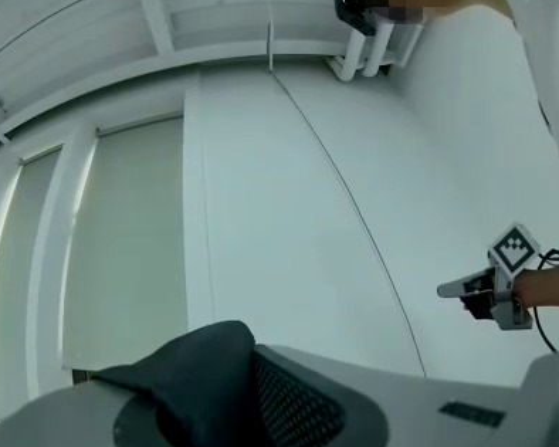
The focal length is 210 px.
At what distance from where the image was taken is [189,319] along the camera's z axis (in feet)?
2.247

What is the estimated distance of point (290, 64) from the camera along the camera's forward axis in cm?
142.3

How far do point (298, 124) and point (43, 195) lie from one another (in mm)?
1858

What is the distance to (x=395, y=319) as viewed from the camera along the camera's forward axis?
2.543ft

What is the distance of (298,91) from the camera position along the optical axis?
4.176ft

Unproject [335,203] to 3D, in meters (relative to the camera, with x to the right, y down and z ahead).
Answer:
(0.248, -0.088, 0.951)

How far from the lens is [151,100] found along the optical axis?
3.990 ft

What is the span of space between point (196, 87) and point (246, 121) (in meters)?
0.492

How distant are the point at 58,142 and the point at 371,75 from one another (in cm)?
242.0

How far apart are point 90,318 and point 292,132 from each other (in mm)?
1473

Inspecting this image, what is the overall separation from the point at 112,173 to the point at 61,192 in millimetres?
352

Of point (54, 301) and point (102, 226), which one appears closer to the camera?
point (54, 301)

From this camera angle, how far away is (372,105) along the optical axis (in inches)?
50.86

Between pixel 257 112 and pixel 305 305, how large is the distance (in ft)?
3.408

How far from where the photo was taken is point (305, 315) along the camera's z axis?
0.756 m

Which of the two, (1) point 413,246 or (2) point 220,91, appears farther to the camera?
(2) point 220,91

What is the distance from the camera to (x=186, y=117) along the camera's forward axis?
1.091 meters

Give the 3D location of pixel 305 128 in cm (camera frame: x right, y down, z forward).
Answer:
(15.1, -51.4, 112.9)

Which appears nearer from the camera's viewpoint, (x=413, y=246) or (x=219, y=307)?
(x=219, y=307)

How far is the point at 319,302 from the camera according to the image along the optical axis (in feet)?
2.555

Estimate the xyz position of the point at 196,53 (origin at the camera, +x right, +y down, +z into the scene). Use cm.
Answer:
(-48.8, -111.8, 112.2)
